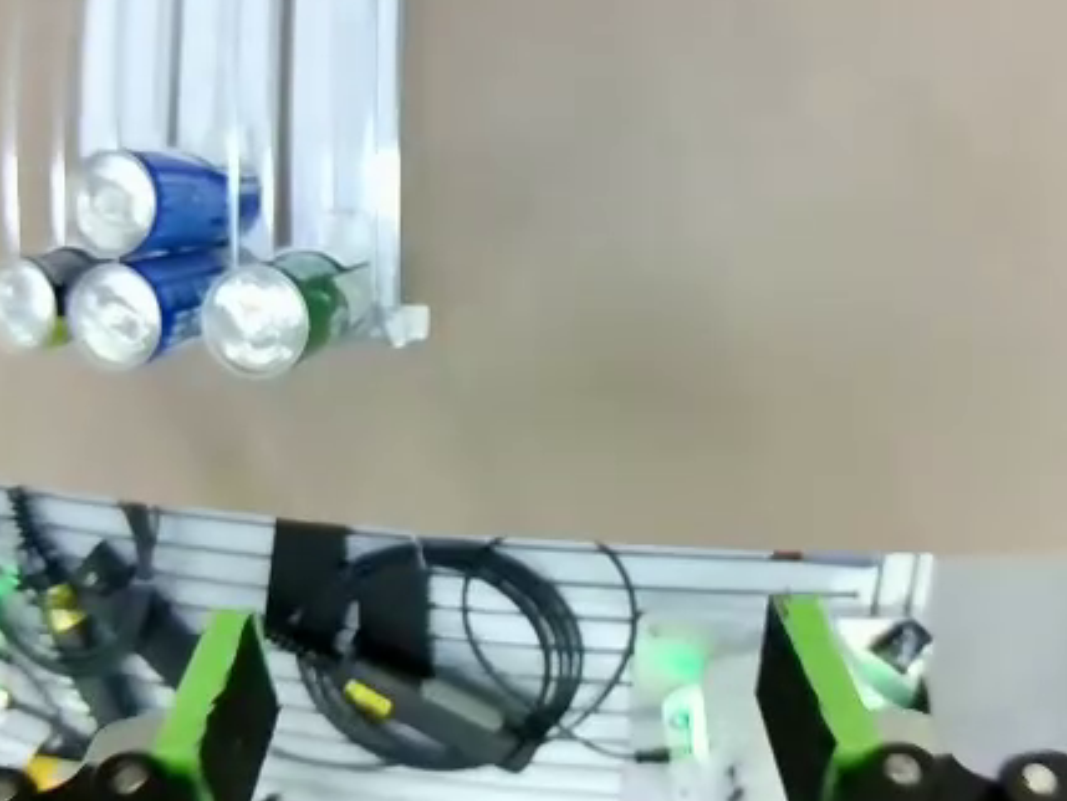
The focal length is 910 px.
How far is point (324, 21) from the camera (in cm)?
50.3
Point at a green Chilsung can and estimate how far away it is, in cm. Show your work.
Position in the image: (272, 314)
Opposite edges: (265, 263), (310, 354)
Size in pixels = √((310 - 265)² + (354 - 263)²) = 102 px
True size ≈ 4.5 cm
Distance from the camera = focal length · true size / size in pixels = 910 · 4.5 / 102 = 40.1 cm
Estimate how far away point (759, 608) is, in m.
0.696
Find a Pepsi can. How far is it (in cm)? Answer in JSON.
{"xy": [133, 309], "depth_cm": 39.7}
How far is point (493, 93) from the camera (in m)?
0.506
